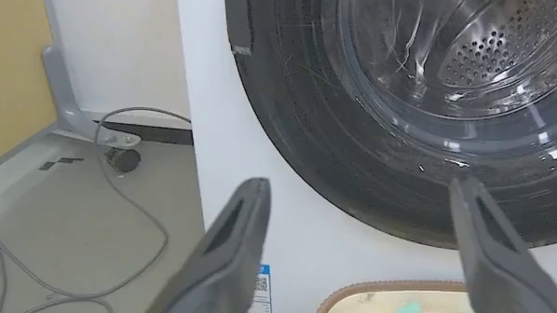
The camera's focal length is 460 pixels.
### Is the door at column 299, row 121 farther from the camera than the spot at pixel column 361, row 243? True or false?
false

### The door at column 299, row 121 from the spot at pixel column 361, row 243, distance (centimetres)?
about 19.4 cm

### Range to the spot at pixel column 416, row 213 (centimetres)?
about 49.2 cm

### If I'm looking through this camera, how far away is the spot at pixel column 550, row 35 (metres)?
about 0.431 m

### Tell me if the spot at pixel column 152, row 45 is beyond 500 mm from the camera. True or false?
true

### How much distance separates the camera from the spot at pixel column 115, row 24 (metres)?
about 1.114 m

